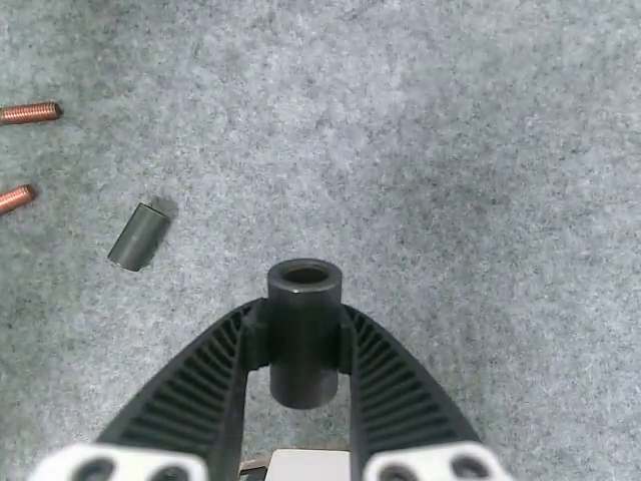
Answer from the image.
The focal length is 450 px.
the camera and the point at (x=530, y=329) less than 40 cm apart?
Answer:
Yes
How far from the camera would you say the point at (x=486, y=282) is (cm)? Roughly is fine.
Answer:
25 cm
Checking: how far is the point at (x=214, y=187) from my camera right now (cm)? Roughly is fine.
Answer:
26 cm
For this image, determine the depth of the point at (x=505, y=313). Measure in cm. Roughly is fine.
Answer:
25 cm
